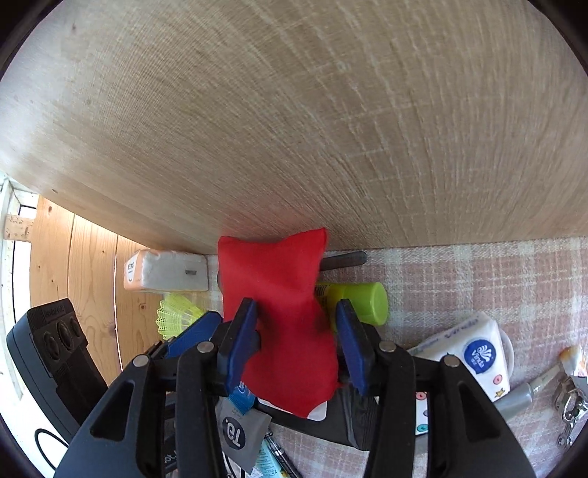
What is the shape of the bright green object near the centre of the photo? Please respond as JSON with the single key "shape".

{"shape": "cylindrical"}

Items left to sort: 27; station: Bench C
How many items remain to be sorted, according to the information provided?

There are 27 items left to sort.

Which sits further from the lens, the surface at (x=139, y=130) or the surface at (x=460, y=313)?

surface at (x=460, y=313)

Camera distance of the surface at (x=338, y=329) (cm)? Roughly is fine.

11

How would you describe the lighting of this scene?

Bright and fairly even

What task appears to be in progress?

Grasping an item among clutter

